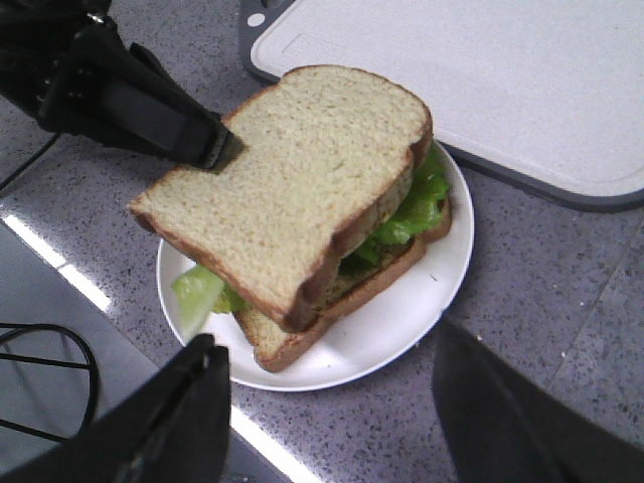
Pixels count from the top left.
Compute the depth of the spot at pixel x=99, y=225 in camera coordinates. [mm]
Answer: It's roughly 355 millimeters from the lens.
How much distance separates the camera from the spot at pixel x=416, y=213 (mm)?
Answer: About 252 millimeters from the camera.
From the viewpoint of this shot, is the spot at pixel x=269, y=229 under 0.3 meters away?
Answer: Yes.
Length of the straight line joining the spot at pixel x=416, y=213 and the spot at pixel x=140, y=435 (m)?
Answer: About 0.198 meters.
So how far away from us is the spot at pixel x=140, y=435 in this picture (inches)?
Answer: Close to 2.9 inches.
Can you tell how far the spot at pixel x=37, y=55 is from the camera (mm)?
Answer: Roughly 233 millimeters from the viewpoint.
